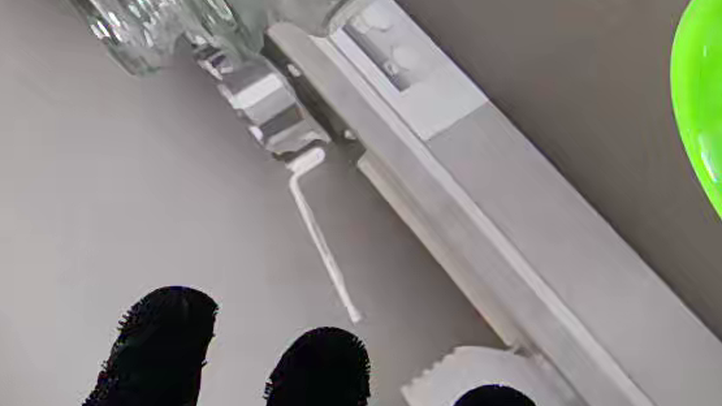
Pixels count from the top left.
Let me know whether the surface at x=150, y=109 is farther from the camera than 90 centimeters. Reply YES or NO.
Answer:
NO
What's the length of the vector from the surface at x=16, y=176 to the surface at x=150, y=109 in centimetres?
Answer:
11.2 centimeters
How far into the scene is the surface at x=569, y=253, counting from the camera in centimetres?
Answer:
49.9 centimeters
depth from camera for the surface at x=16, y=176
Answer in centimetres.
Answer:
49.0 centimeters
